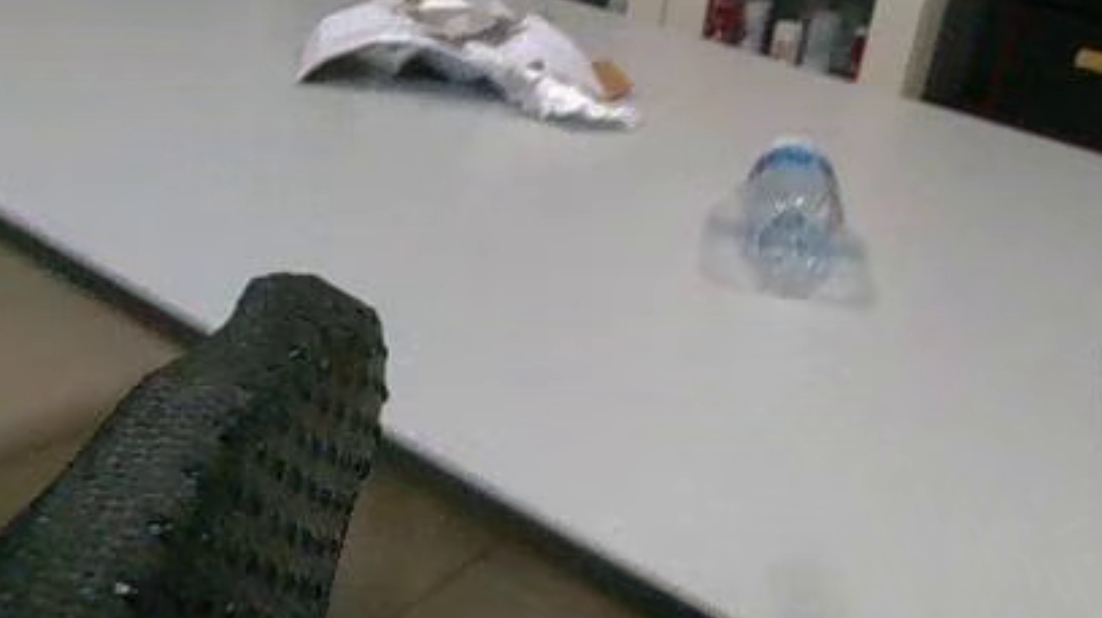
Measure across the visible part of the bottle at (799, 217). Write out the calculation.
True size ≈ 5.1 cm
Edges: (744, 217), (841, 217)
Size in the image = 841 − 744 = 97 px
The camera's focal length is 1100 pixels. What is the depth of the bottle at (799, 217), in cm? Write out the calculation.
Depth = focal length × true size ÷ size in the image = 1100 × 5.1 ÷ 97 = 57.8 cm
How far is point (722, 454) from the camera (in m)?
0.390
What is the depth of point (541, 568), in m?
0.338
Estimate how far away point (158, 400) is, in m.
0.076
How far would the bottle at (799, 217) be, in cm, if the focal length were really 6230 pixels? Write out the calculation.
Depth = focal length × true size ÷ size in the image = 6230 × 5.1 ÷ 97 = 327.6 cm
